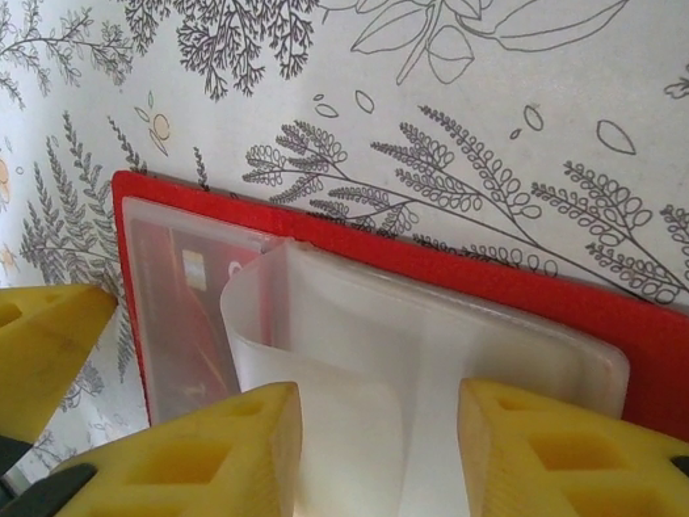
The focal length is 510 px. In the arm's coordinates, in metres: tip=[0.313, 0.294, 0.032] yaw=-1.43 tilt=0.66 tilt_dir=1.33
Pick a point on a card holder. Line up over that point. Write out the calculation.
Card holder: at (659, 354)
Where the gripper would land: (418, 373)
Offset right in the picture ~ 0.042 m
Offset up in the picture ~ 0.014 m
Picture right, in the arm's axes = (cos(yaw), sin(yaw)) = (cos(-1.43), sin(-1.43)) = (0.140, -0.990)
Picture up, in the arm's axes = (-sin(yaw), cos(yaw)) = (0.990, 0.140)
Move = offset right * picture right + offset up * picture up = 0.042 * (0.140, -0.990) + 0.014 * (0.990, 0.140) = (0.020, -0.040) m
New position = tip + move = (0.313, 0.294) + (0.020, -0.040) = (0.333, 0.254) m
Length of the move = sqrt(0.020**2 + (-0.040)**2) = 0.045 m
Lined up already (within 0.02 m)? 0.045 >= 0.02, so no
